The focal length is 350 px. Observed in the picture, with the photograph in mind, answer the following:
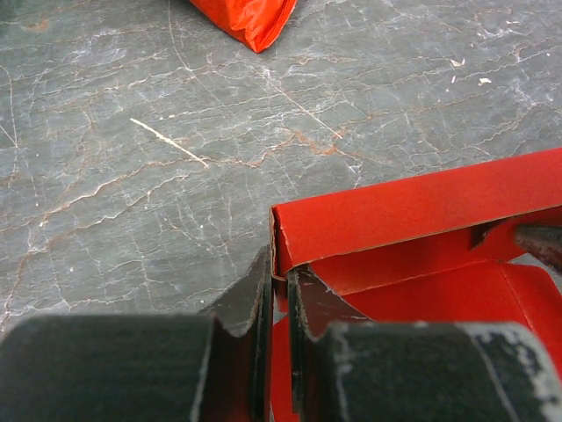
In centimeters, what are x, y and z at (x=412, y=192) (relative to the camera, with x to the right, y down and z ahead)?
(4.3, -0.7, 11.8)

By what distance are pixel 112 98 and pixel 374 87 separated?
0.187m

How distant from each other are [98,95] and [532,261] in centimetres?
29.9

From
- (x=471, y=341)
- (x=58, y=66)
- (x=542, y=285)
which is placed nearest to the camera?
(x=471, y=341)

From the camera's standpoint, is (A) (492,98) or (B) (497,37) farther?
(B) (497,37)

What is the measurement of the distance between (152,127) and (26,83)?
0.351 feet

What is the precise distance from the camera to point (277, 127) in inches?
9.10

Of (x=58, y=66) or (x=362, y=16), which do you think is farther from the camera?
(x=362, y=16)

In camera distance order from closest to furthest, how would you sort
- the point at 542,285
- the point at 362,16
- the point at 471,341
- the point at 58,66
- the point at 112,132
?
the point at 471,341, the point at 542,285, the point at 112,132, the point at 58,66, the point at 362,16

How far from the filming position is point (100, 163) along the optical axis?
0.717ft

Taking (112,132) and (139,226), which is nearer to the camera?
(139,226)

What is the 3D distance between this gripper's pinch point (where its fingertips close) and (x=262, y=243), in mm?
48

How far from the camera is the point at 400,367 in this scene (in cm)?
3.1

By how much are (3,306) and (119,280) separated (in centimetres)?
6.0

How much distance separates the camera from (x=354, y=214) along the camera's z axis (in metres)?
0.114

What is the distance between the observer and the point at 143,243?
0.195m

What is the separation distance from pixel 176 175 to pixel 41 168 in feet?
0.287

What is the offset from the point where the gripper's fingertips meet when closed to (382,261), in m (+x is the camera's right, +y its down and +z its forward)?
(0.051, 0.006, 0.026)

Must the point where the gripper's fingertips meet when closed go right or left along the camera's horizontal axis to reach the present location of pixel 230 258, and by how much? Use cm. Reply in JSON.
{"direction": "left", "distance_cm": 2.9}

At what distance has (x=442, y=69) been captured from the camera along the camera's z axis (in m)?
0.256

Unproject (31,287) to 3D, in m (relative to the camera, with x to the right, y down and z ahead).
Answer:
(-0.138, 0.041, 0.184)

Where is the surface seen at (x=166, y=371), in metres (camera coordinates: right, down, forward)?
(-0.012, 0.016, 0.035)

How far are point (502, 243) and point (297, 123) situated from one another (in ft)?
0.461

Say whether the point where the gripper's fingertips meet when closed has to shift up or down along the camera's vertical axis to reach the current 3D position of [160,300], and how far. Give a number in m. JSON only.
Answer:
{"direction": "down", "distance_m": 0.027}

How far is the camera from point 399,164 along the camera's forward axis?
219 mm

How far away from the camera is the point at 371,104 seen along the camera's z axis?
0.241 m

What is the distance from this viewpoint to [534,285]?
0.179 m
